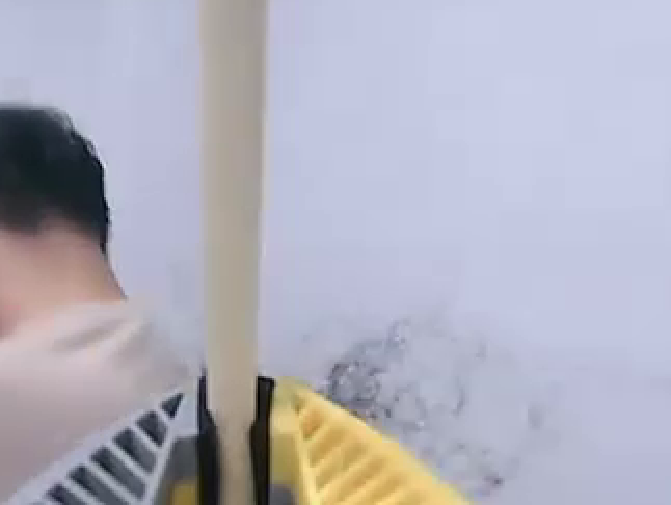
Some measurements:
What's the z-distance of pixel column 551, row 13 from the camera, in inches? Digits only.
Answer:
39.3
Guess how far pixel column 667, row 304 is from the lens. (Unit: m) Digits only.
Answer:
0.893
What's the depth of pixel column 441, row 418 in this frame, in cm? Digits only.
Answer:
108.6
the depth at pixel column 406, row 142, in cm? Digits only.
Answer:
114.1
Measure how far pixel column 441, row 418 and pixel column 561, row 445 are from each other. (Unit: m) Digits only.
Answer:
0.156
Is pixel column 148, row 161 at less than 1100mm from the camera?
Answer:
no
